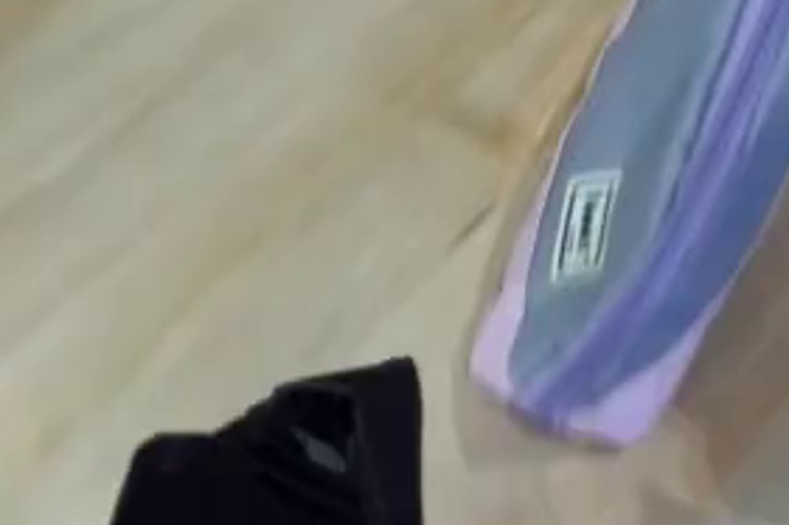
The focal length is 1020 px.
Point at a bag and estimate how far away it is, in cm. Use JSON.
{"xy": [666, 178], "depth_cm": 31.7}
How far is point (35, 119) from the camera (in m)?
0.413
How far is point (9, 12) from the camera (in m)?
0.434
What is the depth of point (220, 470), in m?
0.135
